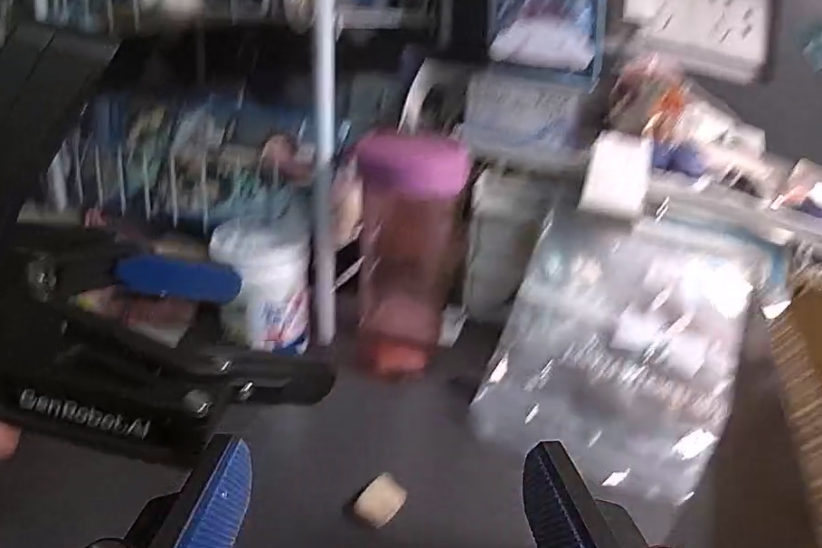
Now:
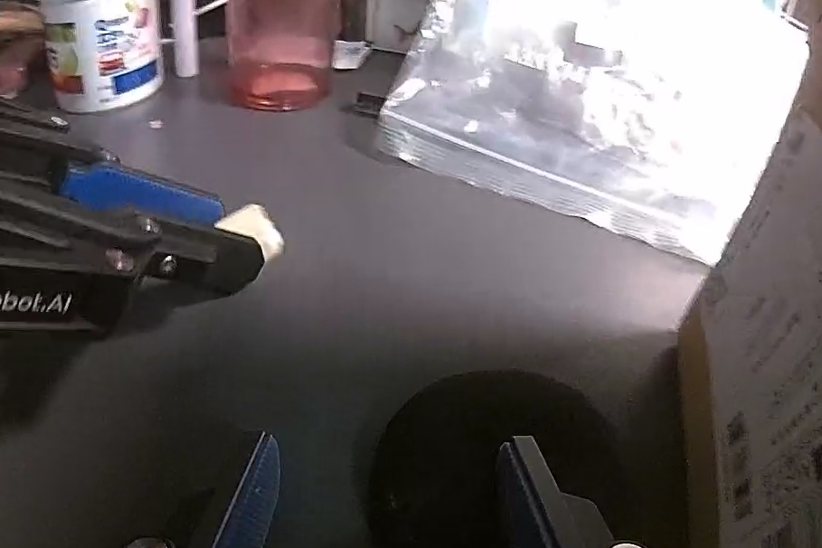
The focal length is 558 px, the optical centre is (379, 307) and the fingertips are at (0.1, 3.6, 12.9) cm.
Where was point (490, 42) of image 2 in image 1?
[554, 339]
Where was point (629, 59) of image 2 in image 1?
[655, 351]
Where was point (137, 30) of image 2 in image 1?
[292, 312]
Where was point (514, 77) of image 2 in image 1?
[567, 371]
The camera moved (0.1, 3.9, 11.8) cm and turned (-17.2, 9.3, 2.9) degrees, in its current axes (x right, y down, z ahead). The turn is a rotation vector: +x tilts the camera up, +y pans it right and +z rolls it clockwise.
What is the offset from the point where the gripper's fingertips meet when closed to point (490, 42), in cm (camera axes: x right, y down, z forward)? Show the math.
Match in image 1: (554, 339)
Lens distortion: too large to triangulate
Estimated depth ≈ 24.5 cm
Right of the camera ≈ 5.4 cm
Down from the camera ≈ -12.9 cm
From the fingertips = (right, down, depth) - fingertips = (5.4, -12.9, 24.5) - (0.1, 3.6, 12.9) = (5.3, -16.5, 11.6) cm
Is that point where the fingertips would close? no
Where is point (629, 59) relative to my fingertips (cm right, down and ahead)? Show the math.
Match in image 1: (655, 351)
Lens distortion: too large to triangulate
Estimated depth ≈ 23.6 cm
Right of the camera ≈ 12.4 cm
Down from the camera ≈ -12.3 cm
From the fingertips = (right, down, depth) - fingertips = (12.4, -12.3, 23.6) - (0.1, 3.6, 12.9) = (12.3, -15.9, 10.7) cm
Is that point where the fingertips would close? no
